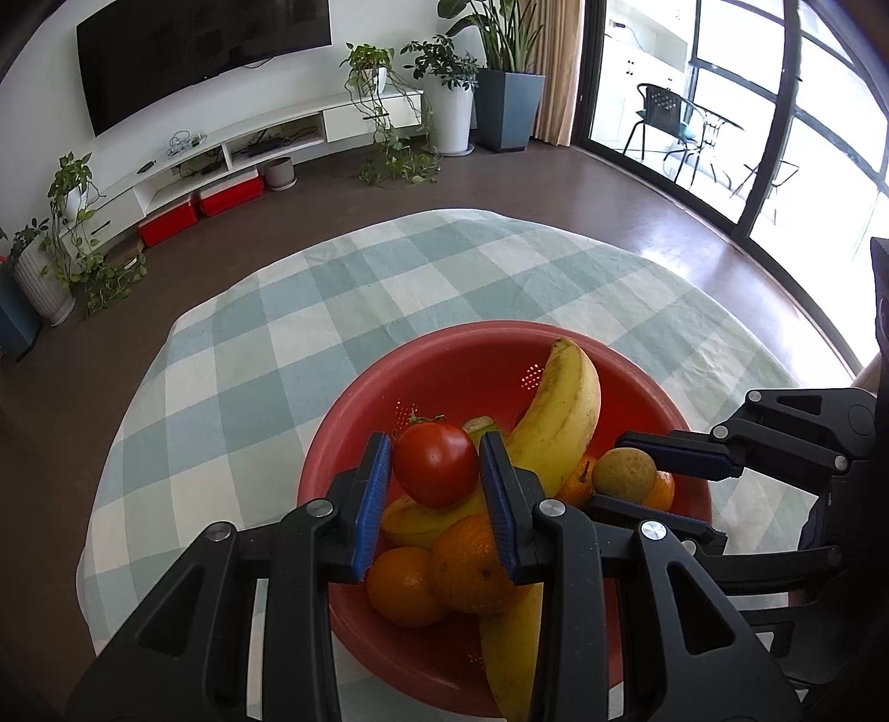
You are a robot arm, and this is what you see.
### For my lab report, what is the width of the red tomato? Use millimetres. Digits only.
28

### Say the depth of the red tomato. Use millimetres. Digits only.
102

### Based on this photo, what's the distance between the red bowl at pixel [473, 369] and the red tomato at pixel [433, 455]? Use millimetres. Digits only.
93

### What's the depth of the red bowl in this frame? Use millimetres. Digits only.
189

